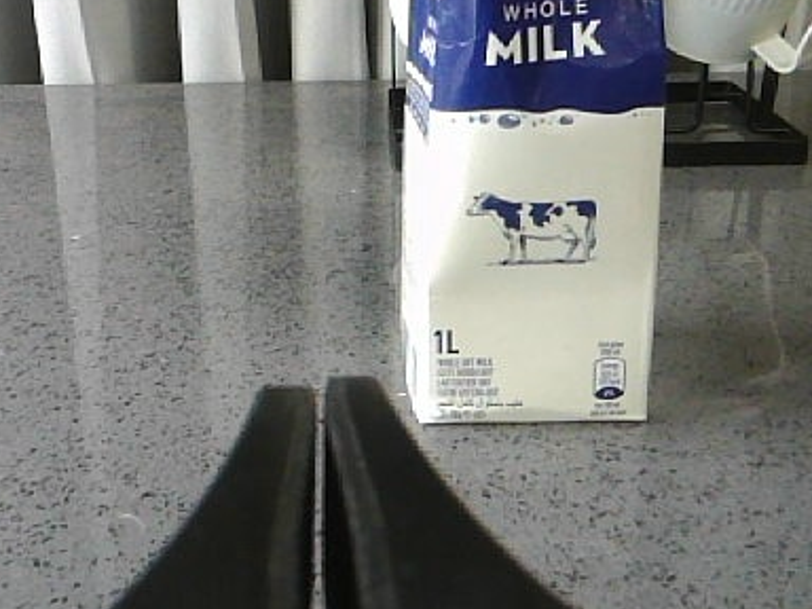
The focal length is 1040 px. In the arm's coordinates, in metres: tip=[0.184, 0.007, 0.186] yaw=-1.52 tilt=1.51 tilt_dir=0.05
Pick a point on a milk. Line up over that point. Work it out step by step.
Milk: pixel (533, 111)
Going straight down, the gripper lands: below the image
Gap right in the image ≈ 0.058 m
Gap up in the image ≈ 0.183 m
Image right, in the arm's axes = (cos(yaw), sin(yaw)) = (cos(-1.52), sin(-1.52)) = (0.051, -0.999)
Image up, in the arm's axes = (-sin(yaw), cos(yaw)) = (0.999, 0.051)
Move = gap right * image right + gap up * image up = 0.058 * (0.051, -0.999) + 0.183 * (0.999, 0.051) = (0.186, -0.049) m
New position = tip + move = (0.184, 0.007) + (0.186, -0.049) = (0.370, -0.042) m
Length of the move = sqrt(0.186^2 + (-0.049)^2) = 0.192 m
Already lined up (within 0.02 m)? 0.192 >= 0.02, so no
